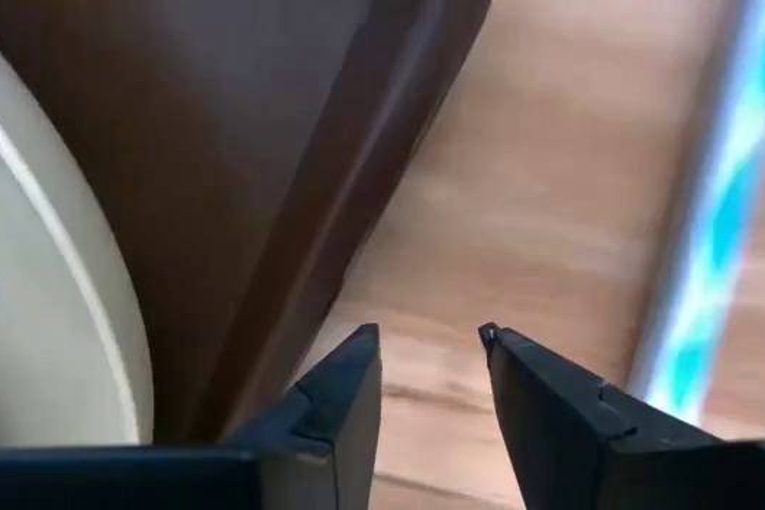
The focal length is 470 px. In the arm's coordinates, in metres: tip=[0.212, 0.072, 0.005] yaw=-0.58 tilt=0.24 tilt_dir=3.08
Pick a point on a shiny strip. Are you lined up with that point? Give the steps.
Shiny strip: pixel (715, 218)
Where the gripper would land: (450, 302)
Gap right in the picture ≈ 0.056 m
Gap up in the picture ≈ 0.028 m
Picture right, in the arm's axes = (cos(yaw), sin(yaw)) = (cos(-0.58), sin(-0.58)) = (0.836, -0.548)
Picture up, in the arm's axes = (-sin(yaw), cos(yaw)) = (0.548, 0.836)
Move = gap right · picture right + gap up · picture up = 0.056 · (0.836, -0.548) + 0.028 · (0.548, 0.836) = (0.062, -0.007) m
New position = tip + move = (0.212, 0.072) + (0.062, -0.007) = (0.274, 0.065) m
Distance to move = √(0.062² + (-0.007)²) = 0.062 m
Lined up (within 0.02 m)? 0.062 ≥ 0.02, so no
